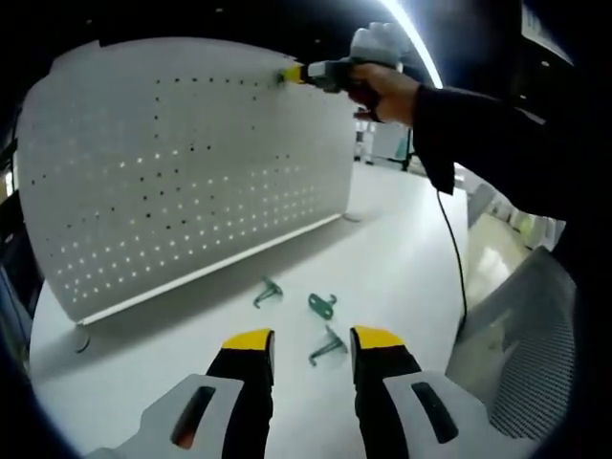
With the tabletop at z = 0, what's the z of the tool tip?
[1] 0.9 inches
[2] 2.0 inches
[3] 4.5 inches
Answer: 3
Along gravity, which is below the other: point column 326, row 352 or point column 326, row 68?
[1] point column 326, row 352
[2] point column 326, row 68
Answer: 1
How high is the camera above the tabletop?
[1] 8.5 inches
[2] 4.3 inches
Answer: 1
